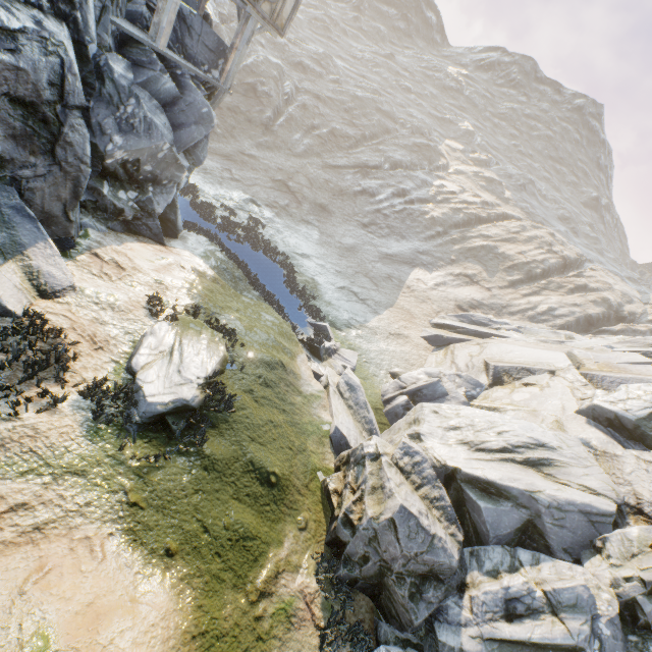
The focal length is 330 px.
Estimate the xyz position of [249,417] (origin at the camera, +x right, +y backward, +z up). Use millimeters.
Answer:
(-2081, -8820, -2467)

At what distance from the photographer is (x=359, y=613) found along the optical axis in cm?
748

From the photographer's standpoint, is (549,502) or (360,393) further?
(360,393)

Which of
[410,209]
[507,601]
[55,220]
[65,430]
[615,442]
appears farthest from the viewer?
[410,209]

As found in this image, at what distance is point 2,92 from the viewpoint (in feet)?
19.0

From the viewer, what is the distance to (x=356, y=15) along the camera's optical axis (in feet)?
239

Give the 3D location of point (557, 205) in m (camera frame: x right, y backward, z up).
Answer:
(41.21, -57.97, 21.47)

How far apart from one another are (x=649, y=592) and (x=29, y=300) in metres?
14.2

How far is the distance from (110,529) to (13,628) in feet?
4.90

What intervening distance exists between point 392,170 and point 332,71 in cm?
2100

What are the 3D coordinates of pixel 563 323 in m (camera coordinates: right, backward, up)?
(19.62, -26.89, 0.21)

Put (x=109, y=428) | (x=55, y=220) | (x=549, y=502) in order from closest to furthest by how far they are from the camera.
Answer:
(x=109, y=428) < (x=55, y=220) < (x=549, y=502)

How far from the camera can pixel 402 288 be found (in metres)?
26.2

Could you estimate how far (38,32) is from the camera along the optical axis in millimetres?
6070

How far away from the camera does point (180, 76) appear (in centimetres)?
1334

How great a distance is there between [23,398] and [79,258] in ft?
14.8

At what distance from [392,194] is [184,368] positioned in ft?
106

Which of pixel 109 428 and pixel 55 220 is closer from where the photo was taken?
pixel 109 428

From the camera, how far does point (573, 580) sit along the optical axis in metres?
7.20

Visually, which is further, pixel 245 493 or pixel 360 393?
pixel 360 393

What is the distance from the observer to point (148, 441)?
21.9ft

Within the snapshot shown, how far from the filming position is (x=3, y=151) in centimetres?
627

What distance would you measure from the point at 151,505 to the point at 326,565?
4.26 meters
